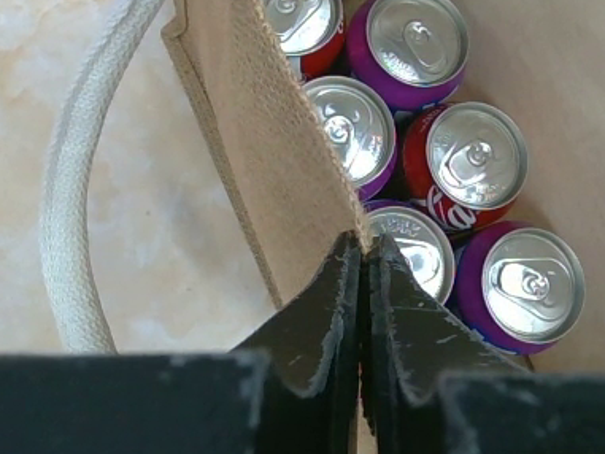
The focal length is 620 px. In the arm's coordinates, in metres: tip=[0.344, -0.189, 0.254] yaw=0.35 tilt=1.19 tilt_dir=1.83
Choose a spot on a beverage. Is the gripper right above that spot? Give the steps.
Beverage: pixel (462, 150)
Spot straight below the gripper: (288, 320)
Error right in the image ≈ 0.070 m
Error up in the image ≈ 0.072 m
Image right, in the arm's axes = (cos(yaw), sin(yaw)) = (cos(0.35), sin(0.35)) = (0.939, 0.343)
Image up, in the arm's axes = (-sin(yaw), cos(yaw)) = (-0.343, 0.939)
Move = error right × image right + error up × image up = 0.070 × (0.939, 0.343) + 0.072 × (-0.343, 0.939) = (0.041, 0.092) m
New position = tip + move = (0.344, -0.189) + (0.041, 0.092) = (0.385, -0.097) m
Length of the move = √(0.041² + 0.092²) = 0.101 m
Lined up (within 0.02 m)? 0.101 ≥ 0.02, so no
